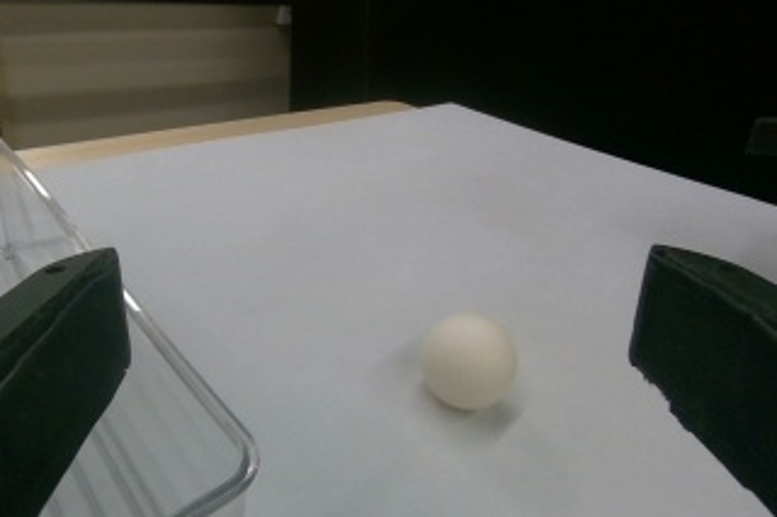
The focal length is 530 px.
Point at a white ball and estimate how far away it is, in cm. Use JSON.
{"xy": [469, 360], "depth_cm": 20.9}
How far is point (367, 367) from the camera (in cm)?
24.7
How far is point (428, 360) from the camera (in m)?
0.219
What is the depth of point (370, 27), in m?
1.474
